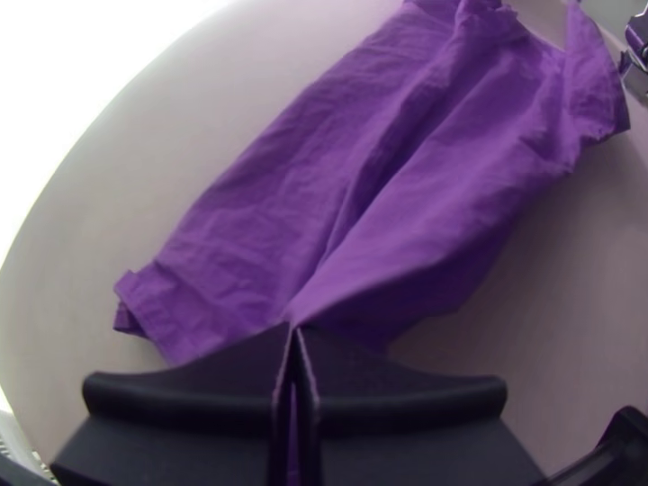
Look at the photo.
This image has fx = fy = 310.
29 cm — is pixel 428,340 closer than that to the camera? Yep.
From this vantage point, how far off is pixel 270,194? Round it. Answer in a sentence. The distance from the camera to pixel 270,194 is 23 cm.
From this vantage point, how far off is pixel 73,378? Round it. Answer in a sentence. Measured from the camera, pixel 73,378 is 20 cm away.
